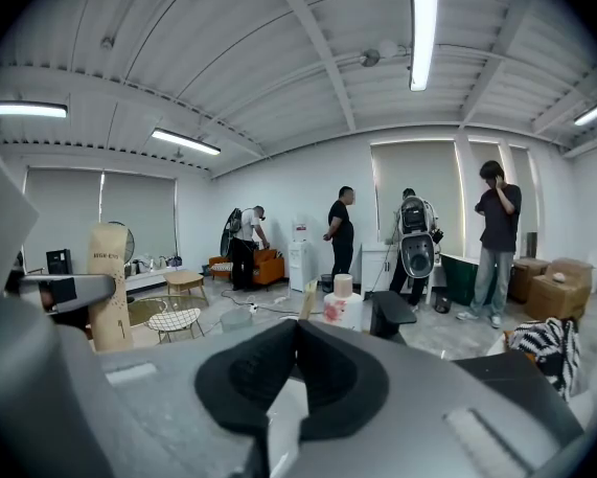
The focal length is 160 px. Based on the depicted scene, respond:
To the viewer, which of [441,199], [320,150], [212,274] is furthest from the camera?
[212,274]

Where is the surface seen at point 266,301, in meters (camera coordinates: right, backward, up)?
(-0.508, -2.339, -0.983)

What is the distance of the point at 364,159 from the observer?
253.1 centimetres

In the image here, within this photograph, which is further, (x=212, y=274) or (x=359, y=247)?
(x=212, y=274)

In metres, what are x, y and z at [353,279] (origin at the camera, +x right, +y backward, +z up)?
(0.990, -2.677, -0.727)

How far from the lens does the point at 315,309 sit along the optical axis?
6.752ft

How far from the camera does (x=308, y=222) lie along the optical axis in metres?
3.03

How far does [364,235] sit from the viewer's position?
2.62 metres

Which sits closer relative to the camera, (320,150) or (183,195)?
(320,150)

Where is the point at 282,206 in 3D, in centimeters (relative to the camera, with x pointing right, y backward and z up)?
(-32.8, -325.4, 68.0)

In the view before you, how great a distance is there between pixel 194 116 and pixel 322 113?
1977 mm

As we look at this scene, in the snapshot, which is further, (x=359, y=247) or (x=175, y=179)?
(x=175, y=179)

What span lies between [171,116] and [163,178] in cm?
226.4

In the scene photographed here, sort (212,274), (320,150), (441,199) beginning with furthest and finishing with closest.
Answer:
(212,274), (320,150), (441,199)

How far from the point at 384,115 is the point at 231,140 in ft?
8.77

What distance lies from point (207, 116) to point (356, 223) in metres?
3.03

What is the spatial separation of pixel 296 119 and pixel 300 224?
5.976 ft

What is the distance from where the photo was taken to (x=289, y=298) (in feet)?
8.01

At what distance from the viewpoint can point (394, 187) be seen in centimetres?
241.5

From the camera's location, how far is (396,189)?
240.4cm

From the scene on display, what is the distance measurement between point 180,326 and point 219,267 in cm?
266.4

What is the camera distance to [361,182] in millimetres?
2591

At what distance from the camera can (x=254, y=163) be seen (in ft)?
11.59
